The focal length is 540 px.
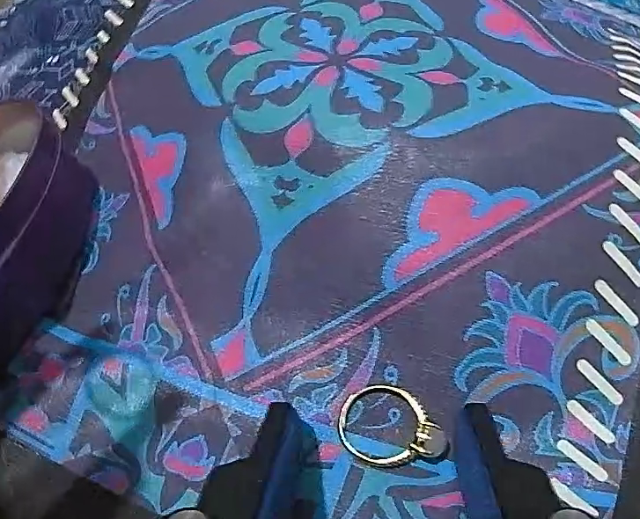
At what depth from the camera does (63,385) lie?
5.25 inches

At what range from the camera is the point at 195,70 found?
0.169 meters

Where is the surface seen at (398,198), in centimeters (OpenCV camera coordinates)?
(1.9, -1.5, 13.5)

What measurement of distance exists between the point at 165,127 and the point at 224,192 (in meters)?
0.036

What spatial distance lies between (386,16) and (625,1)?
0.209 meters

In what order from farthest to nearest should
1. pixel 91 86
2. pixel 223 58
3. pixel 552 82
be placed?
pixel 91 86 → pixel 223 58 → pixel 552 82

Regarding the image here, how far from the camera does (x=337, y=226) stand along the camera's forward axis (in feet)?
0.451

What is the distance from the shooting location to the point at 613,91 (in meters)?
0.135

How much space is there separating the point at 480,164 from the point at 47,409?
13.1 centimetres

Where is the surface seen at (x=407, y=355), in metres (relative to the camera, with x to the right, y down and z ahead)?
(0.020, 0.023, 0.125)

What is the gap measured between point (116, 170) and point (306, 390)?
0.096 m

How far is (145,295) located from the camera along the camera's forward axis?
5.75 inches

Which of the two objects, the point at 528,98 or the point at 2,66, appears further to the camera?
the point at 2,66

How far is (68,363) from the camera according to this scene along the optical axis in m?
0.137

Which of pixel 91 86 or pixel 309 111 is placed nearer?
pixel 309 111

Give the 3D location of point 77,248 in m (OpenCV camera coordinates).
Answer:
(-0.074, -0.004, 0.156)

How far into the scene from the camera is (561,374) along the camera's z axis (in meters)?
0.116

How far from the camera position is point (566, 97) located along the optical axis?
13.7 cm

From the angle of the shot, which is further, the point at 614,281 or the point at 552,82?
the point at 552,82

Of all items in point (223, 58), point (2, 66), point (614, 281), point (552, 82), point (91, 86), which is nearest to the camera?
point (614, 281)

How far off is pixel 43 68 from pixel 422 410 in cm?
21.1

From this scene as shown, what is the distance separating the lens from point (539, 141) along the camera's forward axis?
132mm
